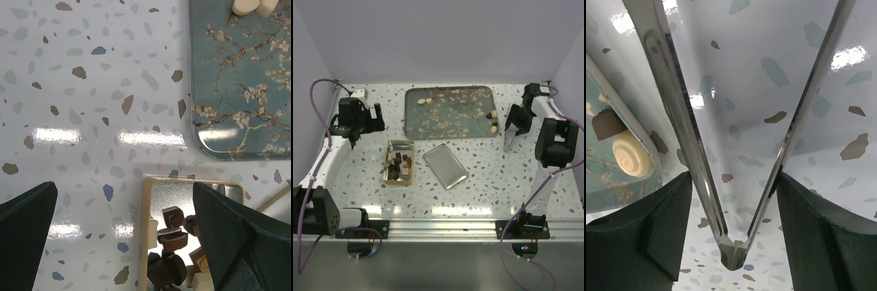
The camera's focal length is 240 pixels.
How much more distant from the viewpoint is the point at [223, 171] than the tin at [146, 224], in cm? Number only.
4.8
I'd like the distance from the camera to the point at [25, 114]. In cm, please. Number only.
28.5
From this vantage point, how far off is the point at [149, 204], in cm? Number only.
27.0
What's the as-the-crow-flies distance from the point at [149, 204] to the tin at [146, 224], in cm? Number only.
3.0
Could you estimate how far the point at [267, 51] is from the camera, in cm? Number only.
34.5
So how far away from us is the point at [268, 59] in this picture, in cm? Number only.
34.5
